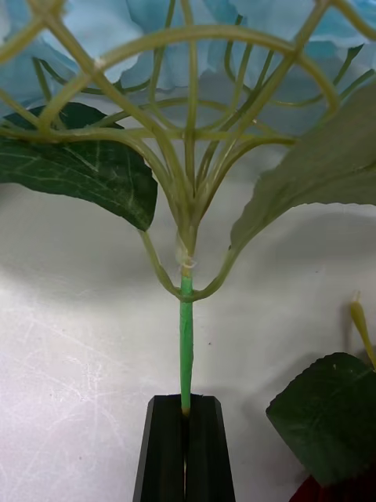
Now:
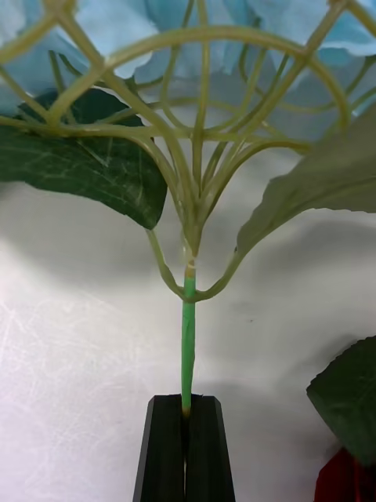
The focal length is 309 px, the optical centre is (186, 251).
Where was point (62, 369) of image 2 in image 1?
[21, 403]
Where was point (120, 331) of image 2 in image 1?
[79, 360]
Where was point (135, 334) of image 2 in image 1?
[94, 362]
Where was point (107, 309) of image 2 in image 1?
[65, 338]
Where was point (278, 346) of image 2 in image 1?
[239, 368]
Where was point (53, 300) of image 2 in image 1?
[10, 331]
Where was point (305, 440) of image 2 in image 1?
[275, 465]
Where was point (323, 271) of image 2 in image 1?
[278, 289]
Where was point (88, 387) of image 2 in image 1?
[49, 421]
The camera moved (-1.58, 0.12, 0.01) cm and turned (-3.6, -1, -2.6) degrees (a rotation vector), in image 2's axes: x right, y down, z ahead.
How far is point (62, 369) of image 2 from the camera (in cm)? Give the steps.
Match in image 1: (21, 403)
Lens distortion: small
Without the rotation = (21, 403) rotated by (3.6, 1, 2.6) degrees = (26, 371)
Parallax in x = 26 - 62 = -36 px
Pixels from centre = 26 - 186 = -160 px
Depth = (focal length * move right - pixels from centre * move ahead) / parallax = (309 * (-1.58) - (-160) * 0.01) / (-36) = (-488.22 - (-1.6)) / (-36) = -486.62 / (-36) = 13.5 cm
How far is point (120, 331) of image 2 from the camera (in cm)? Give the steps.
Match in image 1: (79, 360)
Lens distortion: small
Without the rotation = (79, 360) rotated by (3.6, 1, 2.6) degrees = (83, 333)
Parallax in x = 83 - 120 = -37 px
Pixels from centre = 83 - 186 = -103 px
Depth = (focal length * move right - pixels from centre * move ahead) / parallax = (309 * (-1.58) - (-103) * 0.01) / (-37) = (-488.22 - (-1.03)) / (-37) = -487.19 / (-37) = 13.2 cm
